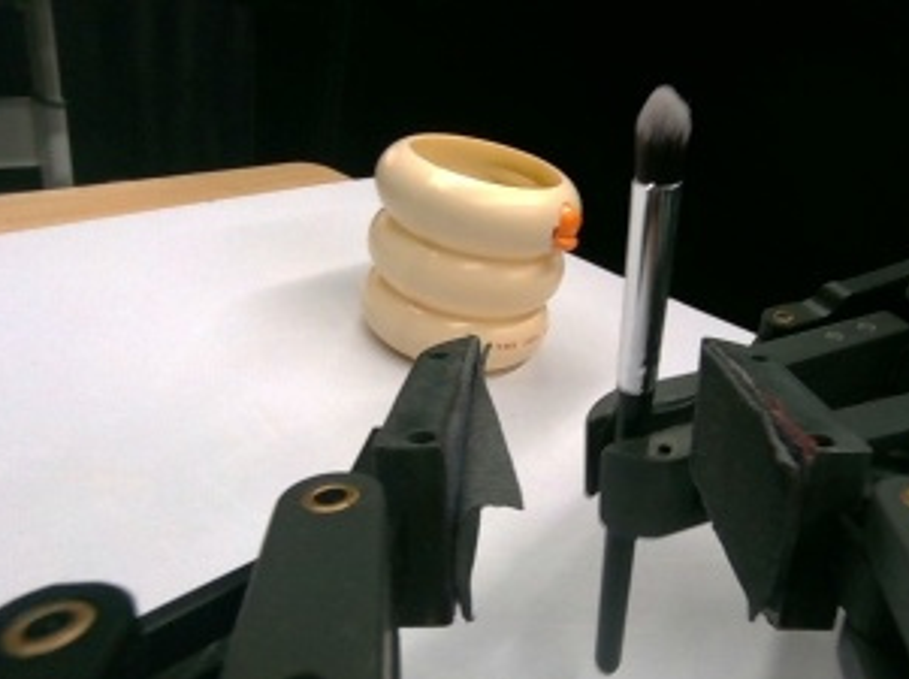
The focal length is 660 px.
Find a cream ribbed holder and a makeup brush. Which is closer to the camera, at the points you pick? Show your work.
Cream ribbed holder: pixel (475, 227), depth ≈ 29.1 cm
Makeup brush: pixel (665, 113), depth ≈ 9.9 cm
Depths: 9.9 < 29.1
Closer to the camera: makeup brush
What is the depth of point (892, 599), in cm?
6.2
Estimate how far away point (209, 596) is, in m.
0.07
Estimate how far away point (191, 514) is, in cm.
22.4
